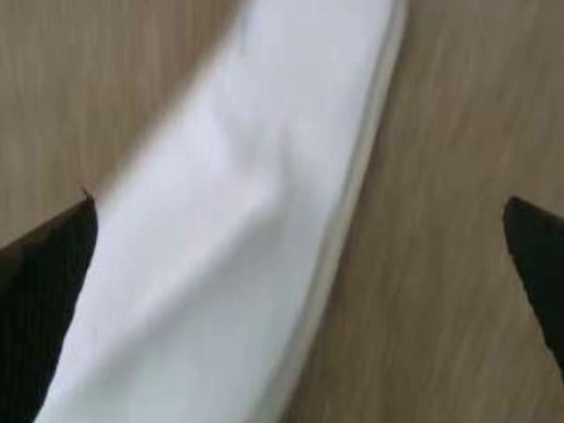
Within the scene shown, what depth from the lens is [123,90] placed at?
256mm

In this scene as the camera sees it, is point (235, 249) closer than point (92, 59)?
Yes

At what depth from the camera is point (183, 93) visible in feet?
0.824

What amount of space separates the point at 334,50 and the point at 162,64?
0.292ft

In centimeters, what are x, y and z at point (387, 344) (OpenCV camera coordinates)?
(4.1, 3.9, 19.7)

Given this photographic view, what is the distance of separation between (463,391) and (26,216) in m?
0.200

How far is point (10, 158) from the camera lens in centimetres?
24.6

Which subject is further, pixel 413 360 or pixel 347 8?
pixel 347 8

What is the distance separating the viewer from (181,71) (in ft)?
0.841

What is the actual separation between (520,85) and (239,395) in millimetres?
165

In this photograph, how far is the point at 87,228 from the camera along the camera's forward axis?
0.116 meters

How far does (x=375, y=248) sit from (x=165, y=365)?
0.092 metres

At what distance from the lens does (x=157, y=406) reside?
0.180 meters

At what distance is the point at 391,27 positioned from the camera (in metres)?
0.249

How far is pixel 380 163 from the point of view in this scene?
0.226m

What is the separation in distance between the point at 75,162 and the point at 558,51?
235 mm

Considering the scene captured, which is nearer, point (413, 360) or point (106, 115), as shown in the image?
point (413, 360)

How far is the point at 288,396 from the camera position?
192mm

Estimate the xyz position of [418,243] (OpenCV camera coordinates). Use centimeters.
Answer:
(5.6, 1.0, 21.1)

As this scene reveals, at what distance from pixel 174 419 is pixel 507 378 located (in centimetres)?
12.4

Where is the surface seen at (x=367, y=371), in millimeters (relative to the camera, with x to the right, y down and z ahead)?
(33, 46, 194)
